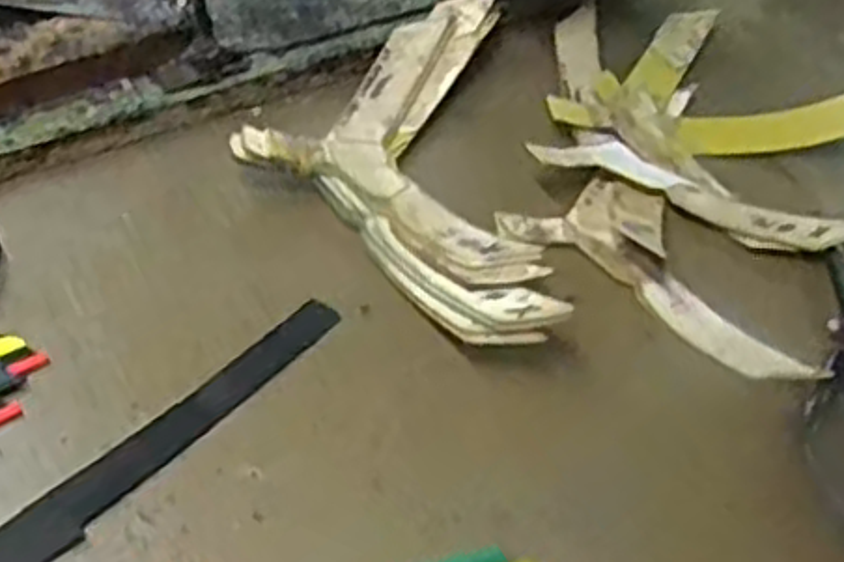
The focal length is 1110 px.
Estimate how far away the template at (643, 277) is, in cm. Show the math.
Opposite edges: (515, 213), (806, 381)
True size ≈ 15.8 cm
Size in pixels = √((806 - 515)² + (381 - 213)²) = 336 px
Depth = focal length × true size / size in pixels = 1110 × 15.8 / 336 = 52.2 cm
